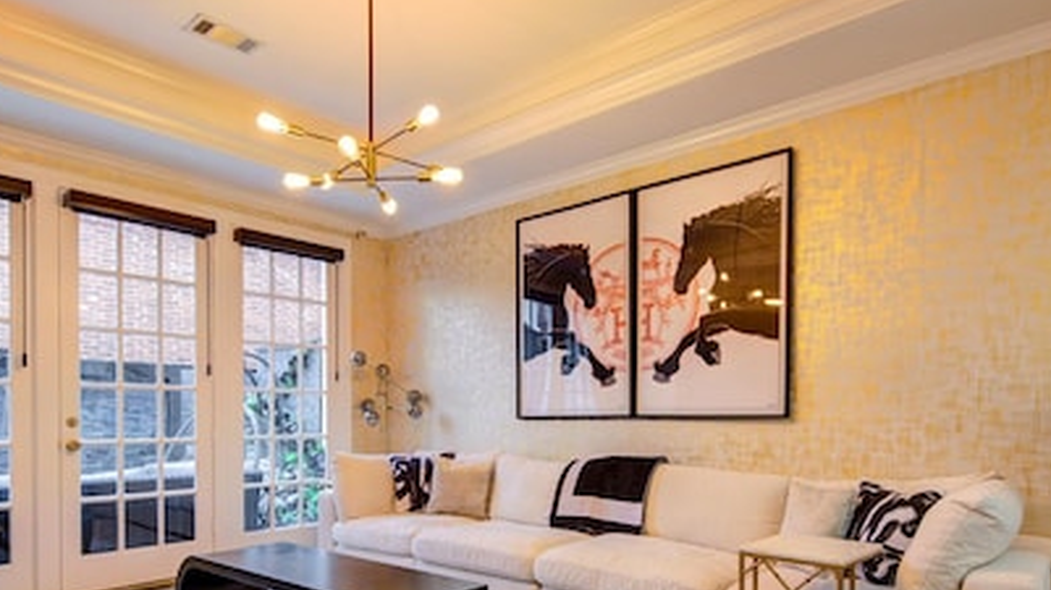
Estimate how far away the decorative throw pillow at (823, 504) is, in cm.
311.3
